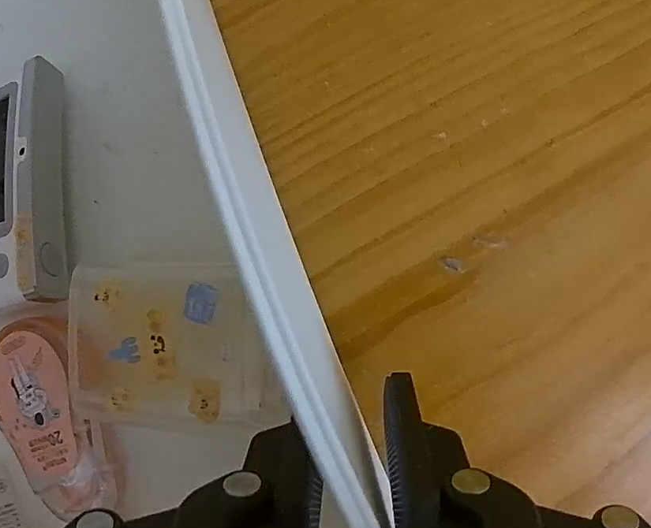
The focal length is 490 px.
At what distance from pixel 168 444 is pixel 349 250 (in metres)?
0.09

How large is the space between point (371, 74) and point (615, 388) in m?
0.14

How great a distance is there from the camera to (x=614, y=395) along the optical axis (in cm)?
14.1

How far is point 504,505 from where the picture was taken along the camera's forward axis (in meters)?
0.07

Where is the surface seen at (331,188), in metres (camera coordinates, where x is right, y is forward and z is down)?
(0.002, 0.162, -0.025)

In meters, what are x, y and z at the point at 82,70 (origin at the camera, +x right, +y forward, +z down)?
(-0.098, 0.166, -0.077)

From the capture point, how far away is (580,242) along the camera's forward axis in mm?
149

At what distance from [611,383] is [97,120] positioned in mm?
207

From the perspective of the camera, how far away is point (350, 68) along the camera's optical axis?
16.6cm

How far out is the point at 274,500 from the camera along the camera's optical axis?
75 mm

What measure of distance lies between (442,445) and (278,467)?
3.1cm

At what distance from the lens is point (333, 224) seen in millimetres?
161

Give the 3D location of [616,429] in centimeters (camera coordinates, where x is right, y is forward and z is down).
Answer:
(10.0, 14.0, 5.8)

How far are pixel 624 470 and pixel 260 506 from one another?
0.455 ft

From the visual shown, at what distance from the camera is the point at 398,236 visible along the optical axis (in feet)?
0.52

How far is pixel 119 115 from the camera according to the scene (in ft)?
0.53

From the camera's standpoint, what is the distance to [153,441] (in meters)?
0.14
